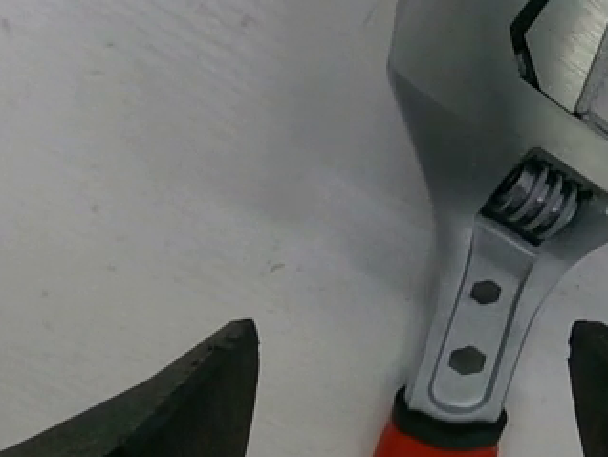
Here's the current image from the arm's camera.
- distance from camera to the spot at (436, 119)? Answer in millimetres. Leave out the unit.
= 144
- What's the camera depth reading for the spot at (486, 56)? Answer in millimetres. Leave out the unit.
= 136
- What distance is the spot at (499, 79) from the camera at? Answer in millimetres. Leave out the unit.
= 138
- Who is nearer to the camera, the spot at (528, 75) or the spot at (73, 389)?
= spot at (528, 75)
